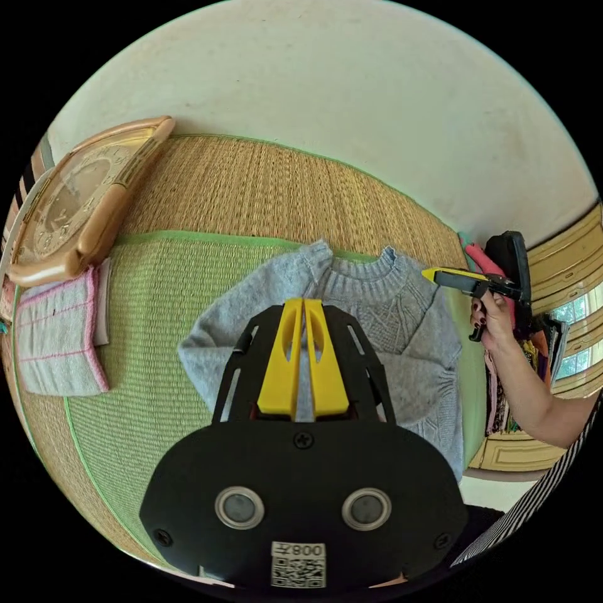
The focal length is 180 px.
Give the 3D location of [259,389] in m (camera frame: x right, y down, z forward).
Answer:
(-0.018, 0.034, 0.067)

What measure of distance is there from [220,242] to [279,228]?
68 mm

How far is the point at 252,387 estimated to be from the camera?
0.068 m

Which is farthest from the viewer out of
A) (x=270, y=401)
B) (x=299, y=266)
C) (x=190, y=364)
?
(x=299, y=266)

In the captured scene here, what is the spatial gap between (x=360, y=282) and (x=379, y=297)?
0.114 feet

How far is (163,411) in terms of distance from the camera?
0.107 m

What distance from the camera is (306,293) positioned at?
0.179 meters

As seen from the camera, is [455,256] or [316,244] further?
[455,256]

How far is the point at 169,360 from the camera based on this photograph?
4.75 inches

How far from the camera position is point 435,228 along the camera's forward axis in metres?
0.373

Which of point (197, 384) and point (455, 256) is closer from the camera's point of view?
point (197, 384)

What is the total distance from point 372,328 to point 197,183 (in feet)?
0.953

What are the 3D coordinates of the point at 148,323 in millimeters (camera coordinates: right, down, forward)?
(-136, 14, 118)

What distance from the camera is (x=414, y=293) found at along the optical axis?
249 mm

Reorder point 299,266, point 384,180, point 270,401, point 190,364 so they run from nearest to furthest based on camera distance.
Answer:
1. point 270,401
2. point 190,364
3. point 299,266
4. point 384,180

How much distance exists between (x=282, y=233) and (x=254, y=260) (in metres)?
0.048

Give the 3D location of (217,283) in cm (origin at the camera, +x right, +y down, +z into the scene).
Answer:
(-8.0, -2.2, 15.1)

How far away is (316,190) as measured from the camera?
22.8 cm

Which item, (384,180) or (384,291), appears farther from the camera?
(384,180)

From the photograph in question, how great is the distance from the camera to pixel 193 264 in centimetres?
14.5

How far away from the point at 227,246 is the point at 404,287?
24.4cm

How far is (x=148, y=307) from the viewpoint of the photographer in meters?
0.121

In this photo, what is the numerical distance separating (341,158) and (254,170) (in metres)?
0.187
